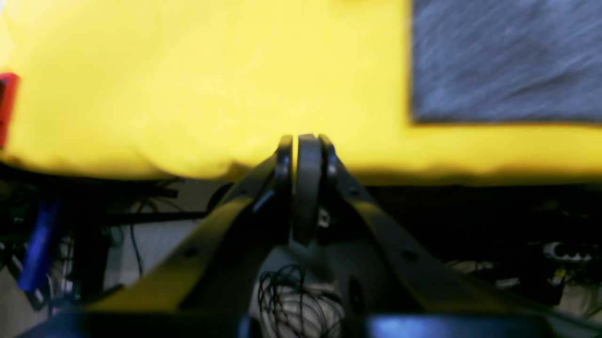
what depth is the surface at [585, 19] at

0.139m.

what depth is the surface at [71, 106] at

0.185m.

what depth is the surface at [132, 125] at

0.177m.

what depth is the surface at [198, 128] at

0.170m.

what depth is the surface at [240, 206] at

0.078m.

